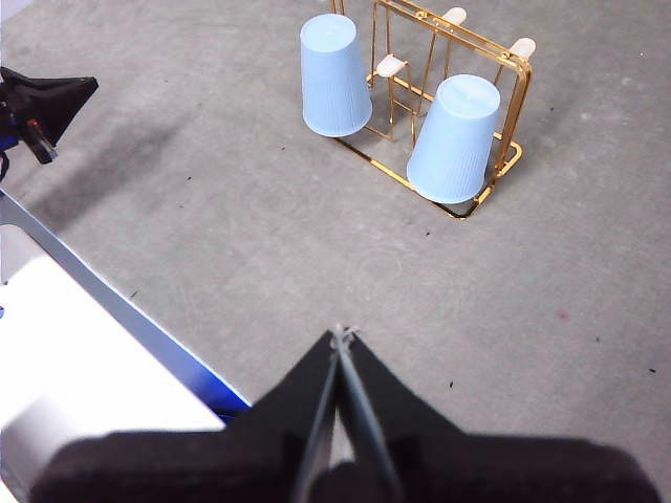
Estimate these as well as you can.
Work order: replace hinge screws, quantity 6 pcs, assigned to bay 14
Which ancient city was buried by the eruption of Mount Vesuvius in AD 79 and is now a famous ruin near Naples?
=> Pompeii
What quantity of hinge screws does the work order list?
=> The work order lists 6 pcs of hinge screws.
Tell me the distance from the viewpoint to the rack at x=504, y=64. Tell me briefly.
=> The rack at x=504, y=64 is at a depth of 407 mm.
please estimate depth for the point at x=344, y=111
Tell me briefly.
=> The point at x=344, y=111 is at a depth of 509 mm.
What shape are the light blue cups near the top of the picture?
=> They are round and tapered, like cylinders that are narrower at one end.
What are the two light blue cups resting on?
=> A gold wire rack
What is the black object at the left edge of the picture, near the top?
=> It looks like a black, pointed gripper, possibly from another robot arm.
